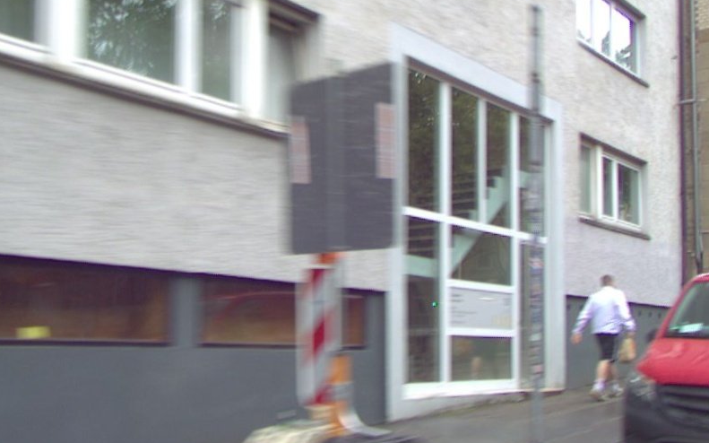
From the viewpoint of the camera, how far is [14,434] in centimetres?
626

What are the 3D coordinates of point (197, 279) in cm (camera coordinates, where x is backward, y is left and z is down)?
(-800, 144, 50)

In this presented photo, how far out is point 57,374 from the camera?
6655 mm

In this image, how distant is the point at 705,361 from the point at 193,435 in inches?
171

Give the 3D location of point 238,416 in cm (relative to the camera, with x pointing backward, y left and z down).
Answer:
(-833, 111, 178)

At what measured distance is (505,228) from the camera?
523 inches

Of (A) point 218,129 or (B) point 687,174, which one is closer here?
(A) point 218,129

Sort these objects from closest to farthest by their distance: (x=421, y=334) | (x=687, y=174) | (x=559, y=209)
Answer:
1. (x=559, y=209)
2. (x=421, y=334)
3. (x=687, y=174)

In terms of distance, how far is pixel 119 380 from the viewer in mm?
7147

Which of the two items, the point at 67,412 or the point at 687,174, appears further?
the point at 687,174

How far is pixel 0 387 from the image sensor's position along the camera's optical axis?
243 inches

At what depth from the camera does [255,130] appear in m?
8.79

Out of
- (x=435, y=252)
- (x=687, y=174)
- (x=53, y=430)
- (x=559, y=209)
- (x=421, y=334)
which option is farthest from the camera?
(x=687, y=174)

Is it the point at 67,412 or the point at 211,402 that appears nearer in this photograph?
the point at 67,412

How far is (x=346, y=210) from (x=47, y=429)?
2.80 meters

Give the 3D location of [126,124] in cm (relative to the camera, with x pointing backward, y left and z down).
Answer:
(-739, 193, -80)

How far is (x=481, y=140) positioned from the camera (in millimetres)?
15479

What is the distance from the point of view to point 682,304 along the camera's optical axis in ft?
30.2

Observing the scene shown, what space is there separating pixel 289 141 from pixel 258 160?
2020 millimetres

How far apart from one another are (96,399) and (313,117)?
9.02ft

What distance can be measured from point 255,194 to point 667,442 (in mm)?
4115

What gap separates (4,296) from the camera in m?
6.80

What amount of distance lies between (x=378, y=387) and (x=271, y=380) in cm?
193
